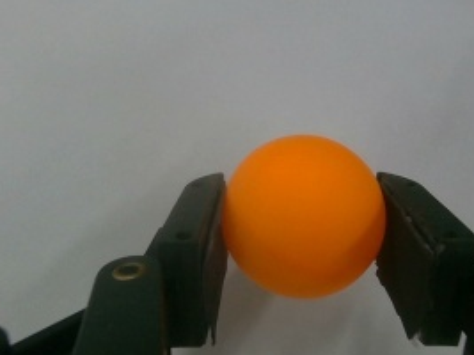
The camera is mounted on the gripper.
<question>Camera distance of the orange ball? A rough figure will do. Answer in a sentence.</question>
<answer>The orange ball sits about 7 centimetres away.</answer>
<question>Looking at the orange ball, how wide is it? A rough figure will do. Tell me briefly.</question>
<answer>Approximately 3 centimetres.</answer>
